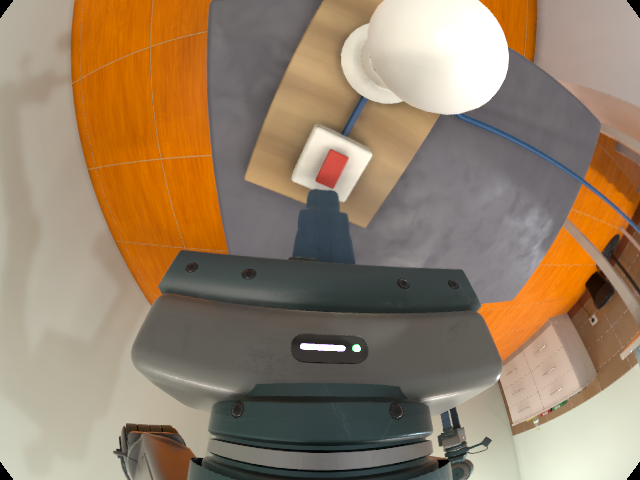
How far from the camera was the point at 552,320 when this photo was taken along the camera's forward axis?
1357 mm

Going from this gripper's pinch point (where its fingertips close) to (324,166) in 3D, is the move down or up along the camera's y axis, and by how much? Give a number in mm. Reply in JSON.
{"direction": "up", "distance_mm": 29}

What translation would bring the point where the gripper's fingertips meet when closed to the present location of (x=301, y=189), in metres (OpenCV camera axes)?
(-0.019, -0.020, 0.049)

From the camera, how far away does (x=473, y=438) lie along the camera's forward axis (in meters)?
1.656

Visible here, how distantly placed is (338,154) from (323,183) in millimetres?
25

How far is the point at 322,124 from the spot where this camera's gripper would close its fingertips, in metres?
0.069

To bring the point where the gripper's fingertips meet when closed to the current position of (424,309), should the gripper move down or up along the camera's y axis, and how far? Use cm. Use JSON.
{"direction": "down", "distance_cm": 4.8}

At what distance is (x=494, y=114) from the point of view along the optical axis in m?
0.169

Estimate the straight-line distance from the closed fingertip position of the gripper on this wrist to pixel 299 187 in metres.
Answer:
0.057

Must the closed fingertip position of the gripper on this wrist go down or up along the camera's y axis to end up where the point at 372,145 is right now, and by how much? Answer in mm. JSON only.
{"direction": "up", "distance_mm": 54}

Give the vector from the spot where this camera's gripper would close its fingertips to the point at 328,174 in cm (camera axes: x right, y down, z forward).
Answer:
(0.5, -2.3, 1.1)

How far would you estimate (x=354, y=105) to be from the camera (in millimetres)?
164

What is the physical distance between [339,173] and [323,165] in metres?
0.014

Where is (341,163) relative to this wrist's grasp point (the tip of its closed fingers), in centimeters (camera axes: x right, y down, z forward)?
(1.5, -3.1, 0.7)

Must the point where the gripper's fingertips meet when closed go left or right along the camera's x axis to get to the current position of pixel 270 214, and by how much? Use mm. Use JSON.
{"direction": "left", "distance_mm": 55}

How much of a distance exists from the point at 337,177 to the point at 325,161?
15 mm

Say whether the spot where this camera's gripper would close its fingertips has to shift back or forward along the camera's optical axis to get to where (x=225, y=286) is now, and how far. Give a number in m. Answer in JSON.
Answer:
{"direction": "back", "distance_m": 0.095}

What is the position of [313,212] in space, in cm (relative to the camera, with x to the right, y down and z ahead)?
(-0.4, -1.5, 12.8)

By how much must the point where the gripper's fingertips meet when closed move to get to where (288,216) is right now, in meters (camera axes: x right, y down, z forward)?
(-0.035, 0.001, 0.088)

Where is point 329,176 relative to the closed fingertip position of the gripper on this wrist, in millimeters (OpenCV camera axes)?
(6, -22, 11)
